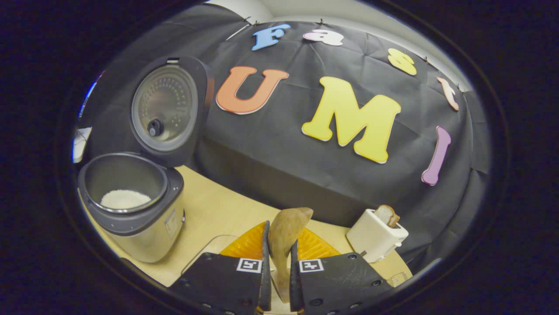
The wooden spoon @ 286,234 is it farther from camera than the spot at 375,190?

No

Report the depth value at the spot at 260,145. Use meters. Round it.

0.55 meters

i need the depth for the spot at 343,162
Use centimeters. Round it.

48 centimeters

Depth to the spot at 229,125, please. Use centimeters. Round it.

57 centimeters

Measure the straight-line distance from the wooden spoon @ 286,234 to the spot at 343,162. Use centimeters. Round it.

46 centimeters

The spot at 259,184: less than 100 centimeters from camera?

Yes

